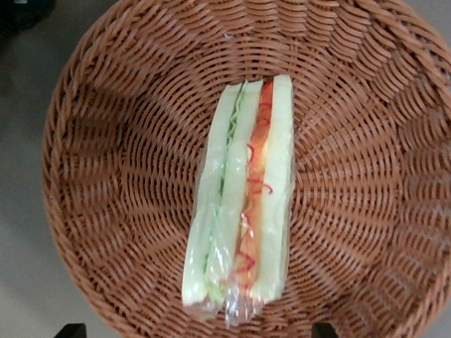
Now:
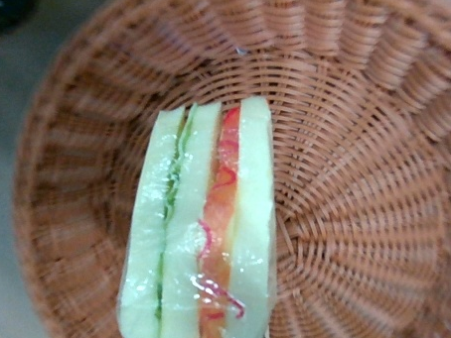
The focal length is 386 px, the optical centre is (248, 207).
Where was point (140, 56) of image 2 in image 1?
[146, 40]
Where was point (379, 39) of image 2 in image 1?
[337, 19]
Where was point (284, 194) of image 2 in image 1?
hidden
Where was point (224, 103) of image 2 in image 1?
[215, 78]
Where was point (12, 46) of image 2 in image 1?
[33, 38]
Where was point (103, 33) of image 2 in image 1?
[117, 20]
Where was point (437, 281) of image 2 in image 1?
[395, 219]
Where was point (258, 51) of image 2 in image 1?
[242, 34]
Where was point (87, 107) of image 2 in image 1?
[102, 84]
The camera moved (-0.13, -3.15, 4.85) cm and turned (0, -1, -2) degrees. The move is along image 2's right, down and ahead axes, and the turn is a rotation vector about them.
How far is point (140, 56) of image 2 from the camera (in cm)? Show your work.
Match in image 1: (146, 40)
Lens distortion: small
Without the rotation = (146, 40) rotated by (0, 1, 2) degrees = (159, 37)
Shift in x = 159 - 140 = 19 px
Pixels from centre = 159 - 248 = -89 px
Depth = (focal length * move right - pixels from centre * move ahead) / shift = (386 * (-0.13) - (-89) * 4.85) / 19 = (-50.18 - (-431.65)) / 19 = 381.47 / 19 = 20.1 cm
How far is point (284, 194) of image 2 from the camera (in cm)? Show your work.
Match in image 1: hidden, so can't triangulate
Depth by eye ≈ 23.2 cm
